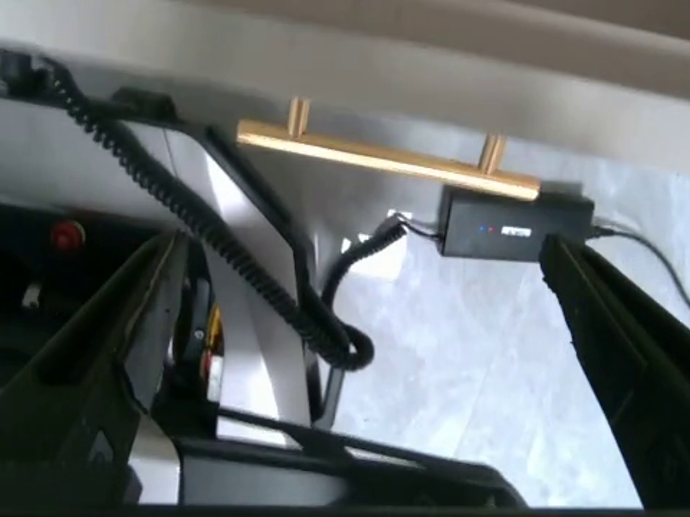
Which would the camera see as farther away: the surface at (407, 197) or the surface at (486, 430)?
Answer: The surface at (486, 430)
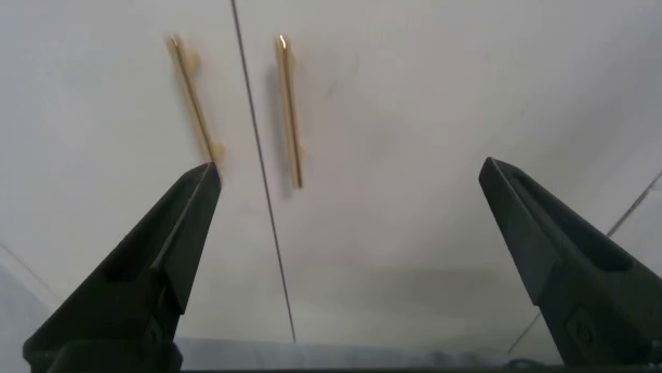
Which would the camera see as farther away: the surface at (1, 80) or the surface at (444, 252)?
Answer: The surface at (444, 252)
